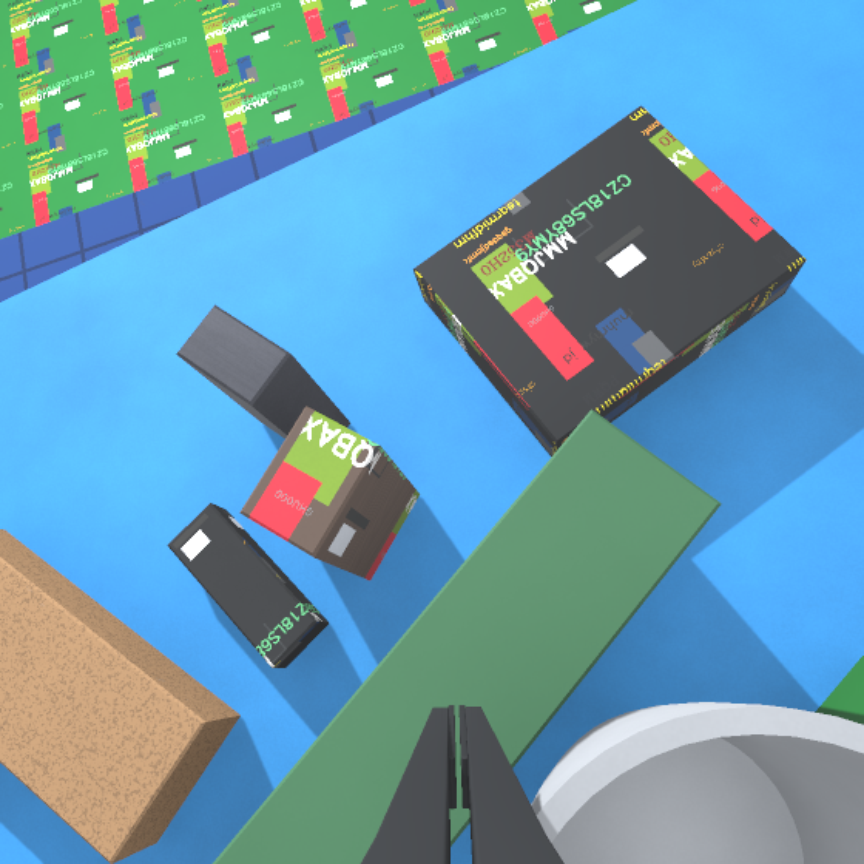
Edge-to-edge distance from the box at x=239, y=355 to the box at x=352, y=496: 1.2 centimetres
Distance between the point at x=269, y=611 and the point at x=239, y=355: 8.4 centimetres
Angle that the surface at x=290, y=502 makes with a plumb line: 90 degrees
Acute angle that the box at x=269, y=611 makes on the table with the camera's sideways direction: 45 degrees
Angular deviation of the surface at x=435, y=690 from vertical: 90 degrees
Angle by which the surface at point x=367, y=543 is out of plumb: 0 degrees
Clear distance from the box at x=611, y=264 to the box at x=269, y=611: 9.2 centimetres
